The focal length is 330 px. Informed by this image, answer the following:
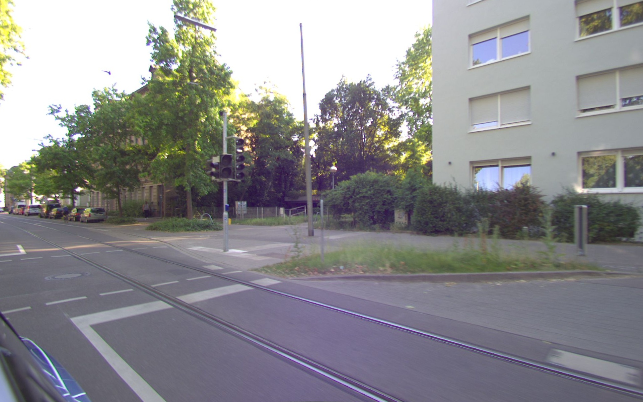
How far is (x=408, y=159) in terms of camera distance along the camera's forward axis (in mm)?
44236

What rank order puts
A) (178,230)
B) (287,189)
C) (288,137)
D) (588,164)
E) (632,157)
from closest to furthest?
(632,157) → (588,164) → (178,230) → (288,137) → (287,189)

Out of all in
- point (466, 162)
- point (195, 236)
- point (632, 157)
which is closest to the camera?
point (632, 157)

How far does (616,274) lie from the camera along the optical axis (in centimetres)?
608

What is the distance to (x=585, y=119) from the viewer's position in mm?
12339

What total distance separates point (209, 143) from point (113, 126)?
44.0ft

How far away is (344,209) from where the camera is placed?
63.1 feet

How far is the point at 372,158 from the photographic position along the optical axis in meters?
34.6

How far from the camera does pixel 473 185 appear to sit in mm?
13874

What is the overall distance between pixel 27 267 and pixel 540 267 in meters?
11.4

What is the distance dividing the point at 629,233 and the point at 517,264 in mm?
7032

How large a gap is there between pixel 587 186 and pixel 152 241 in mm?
17424

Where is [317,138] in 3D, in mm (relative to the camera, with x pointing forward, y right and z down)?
(41920, 120, -7436)

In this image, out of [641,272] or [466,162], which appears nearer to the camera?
[641,272]

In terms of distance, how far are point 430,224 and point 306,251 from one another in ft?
23.7

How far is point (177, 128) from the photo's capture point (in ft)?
69.7

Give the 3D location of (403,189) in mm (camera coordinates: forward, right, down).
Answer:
(16577, 4300, -495)

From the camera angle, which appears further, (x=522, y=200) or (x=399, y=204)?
(x=399, y=204)

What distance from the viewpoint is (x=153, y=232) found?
61.8 feet

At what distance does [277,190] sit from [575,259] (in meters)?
35.5

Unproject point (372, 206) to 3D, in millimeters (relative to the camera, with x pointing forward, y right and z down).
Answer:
(17701, 2985, 342)

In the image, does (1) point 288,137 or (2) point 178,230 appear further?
(1) point 288,137

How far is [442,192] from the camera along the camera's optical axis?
14310mm
